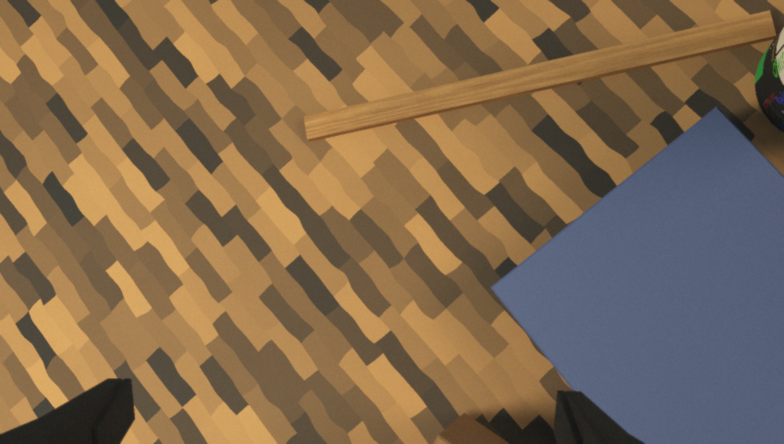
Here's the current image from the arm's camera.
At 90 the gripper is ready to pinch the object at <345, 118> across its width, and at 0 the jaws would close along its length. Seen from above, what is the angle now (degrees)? 11
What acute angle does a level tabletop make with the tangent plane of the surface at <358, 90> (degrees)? 0
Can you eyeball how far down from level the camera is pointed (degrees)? 75
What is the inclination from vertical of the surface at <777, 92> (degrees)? 0
